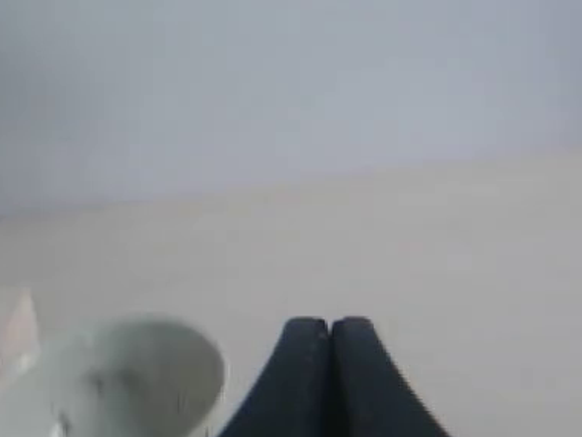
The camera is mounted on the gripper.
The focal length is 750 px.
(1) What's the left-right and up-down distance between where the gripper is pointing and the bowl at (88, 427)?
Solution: 12.8 centimeters to the left and 20.9 centimeters down
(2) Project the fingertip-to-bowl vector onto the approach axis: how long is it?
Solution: 24.5 centimeters
